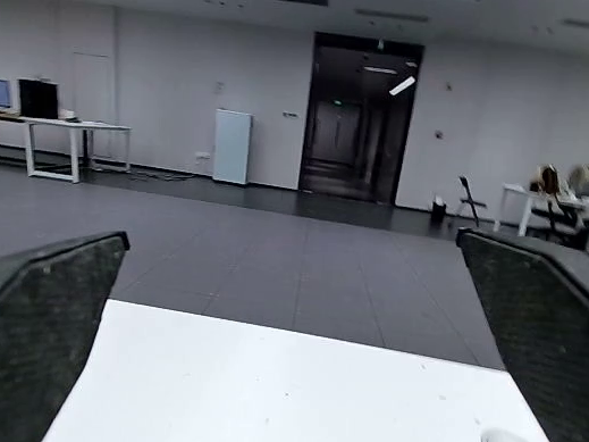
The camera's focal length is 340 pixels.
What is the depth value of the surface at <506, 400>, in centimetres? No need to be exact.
39cm

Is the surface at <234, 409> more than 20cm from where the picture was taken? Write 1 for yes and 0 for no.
1

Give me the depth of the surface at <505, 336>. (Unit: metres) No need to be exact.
0.07m

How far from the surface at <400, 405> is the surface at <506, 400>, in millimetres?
137mm

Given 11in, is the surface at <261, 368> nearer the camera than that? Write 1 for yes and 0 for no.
0

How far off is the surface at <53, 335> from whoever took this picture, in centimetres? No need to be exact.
7cm

